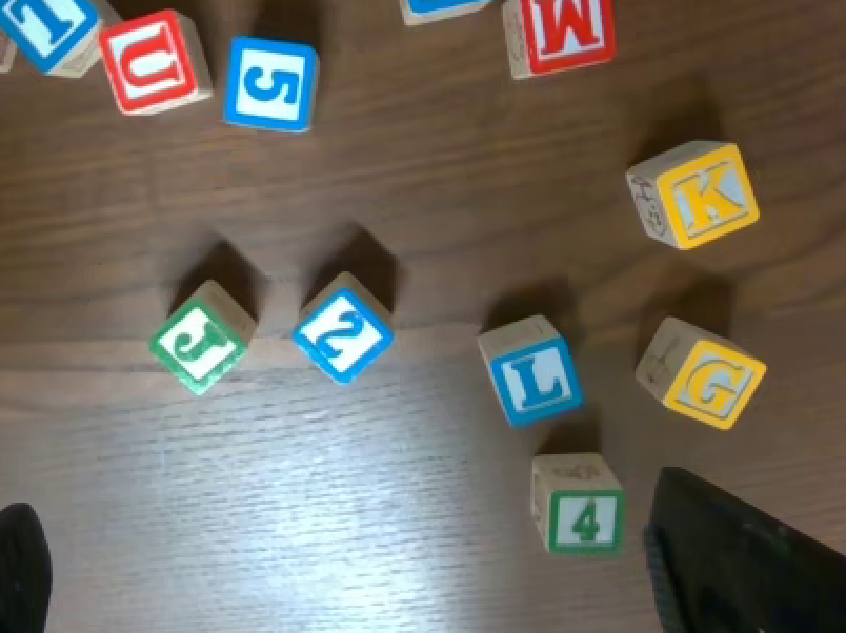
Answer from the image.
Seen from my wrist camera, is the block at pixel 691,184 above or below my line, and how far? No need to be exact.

up by 6 mm

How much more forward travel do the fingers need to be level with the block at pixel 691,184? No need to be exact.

approx. 167 mm

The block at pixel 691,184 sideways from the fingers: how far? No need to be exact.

right by 130 mm

